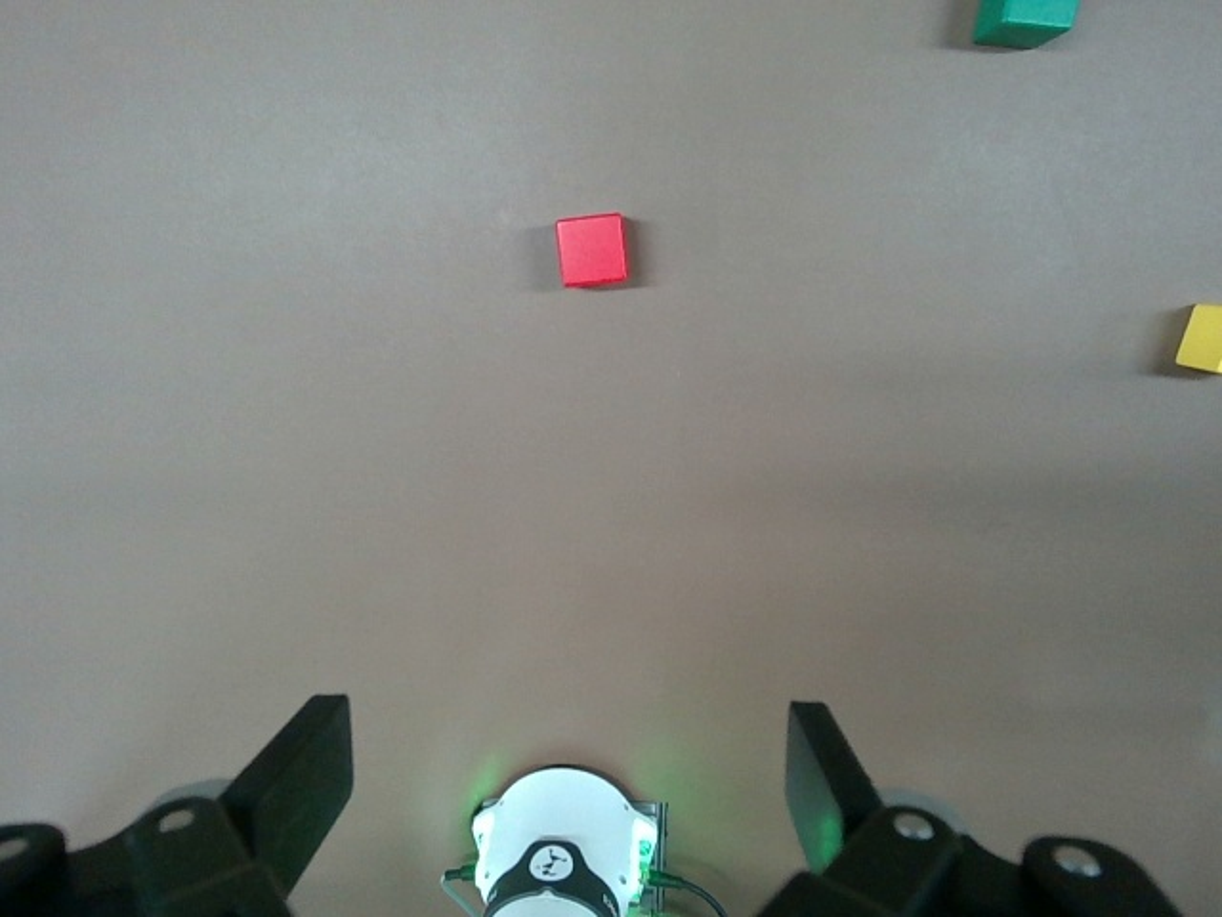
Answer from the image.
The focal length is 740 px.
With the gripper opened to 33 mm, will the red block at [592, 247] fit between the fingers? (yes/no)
no

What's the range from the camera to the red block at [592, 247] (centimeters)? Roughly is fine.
55 cm, roughly.

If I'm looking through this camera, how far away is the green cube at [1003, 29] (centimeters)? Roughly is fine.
It's about 52 cm away.

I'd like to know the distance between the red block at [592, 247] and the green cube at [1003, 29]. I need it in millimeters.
Roughly 331 mm.

